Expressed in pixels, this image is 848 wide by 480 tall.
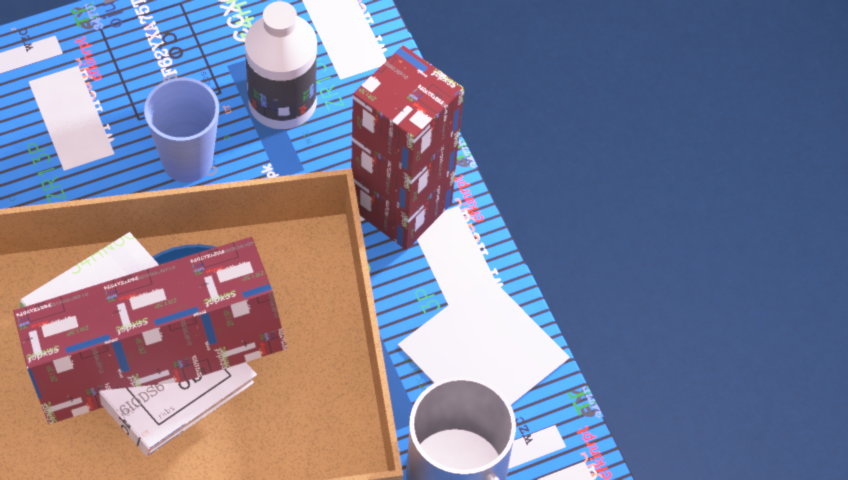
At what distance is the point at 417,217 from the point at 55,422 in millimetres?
371

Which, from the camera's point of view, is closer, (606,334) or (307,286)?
(307,286)

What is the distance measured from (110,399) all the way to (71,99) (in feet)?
1.17

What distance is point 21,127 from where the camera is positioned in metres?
2.00

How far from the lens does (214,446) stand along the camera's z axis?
6.071ft

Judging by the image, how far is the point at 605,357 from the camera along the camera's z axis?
2.95 metres

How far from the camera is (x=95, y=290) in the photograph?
5.942 feet

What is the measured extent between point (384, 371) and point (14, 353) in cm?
33.8

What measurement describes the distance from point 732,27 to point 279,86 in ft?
4.67

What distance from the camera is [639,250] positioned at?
3033 mm

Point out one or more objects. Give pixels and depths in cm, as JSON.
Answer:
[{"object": "tile", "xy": [485, 343], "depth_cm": 191.0}, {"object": "bottle", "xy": [281, 68], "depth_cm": 192.8}]

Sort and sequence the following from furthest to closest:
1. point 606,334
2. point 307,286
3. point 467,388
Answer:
point 606,334
point 307,286
point 467,388

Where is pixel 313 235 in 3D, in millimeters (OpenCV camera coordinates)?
(-102, -4, 1957)

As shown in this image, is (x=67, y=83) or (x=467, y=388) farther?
(x=67, y=83)

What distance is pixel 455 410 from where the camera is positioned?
183.1 cm

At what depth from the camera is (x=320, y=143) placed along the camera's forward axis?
2.01 meters

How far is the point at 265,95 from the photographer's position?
196.9 cm

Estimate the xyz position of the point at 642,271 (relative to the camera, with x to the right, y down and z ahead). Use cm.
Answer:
(31.0, 4.5, 301.6)
